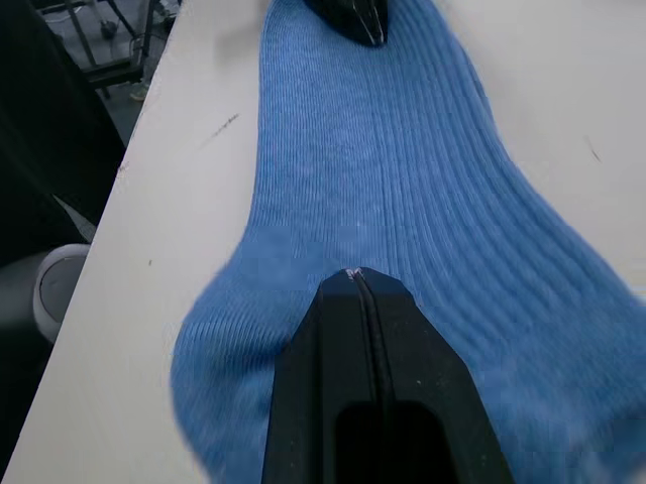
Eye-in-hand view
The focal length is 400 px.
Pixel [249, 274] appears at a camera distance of 11 centimetres.
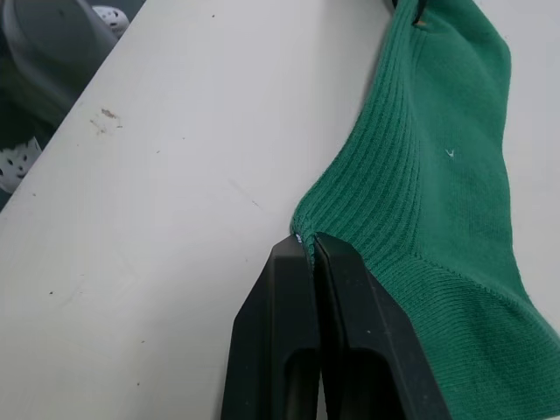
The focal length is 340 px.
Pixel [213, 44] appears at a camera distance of 13 centimetres.
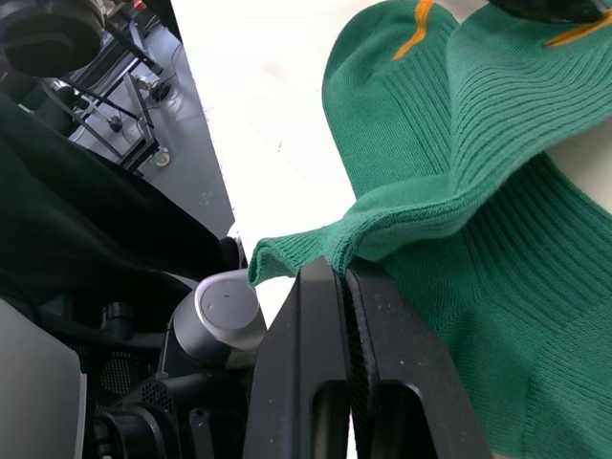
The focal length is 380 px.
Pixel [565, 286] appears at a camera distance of 11 centimetres.
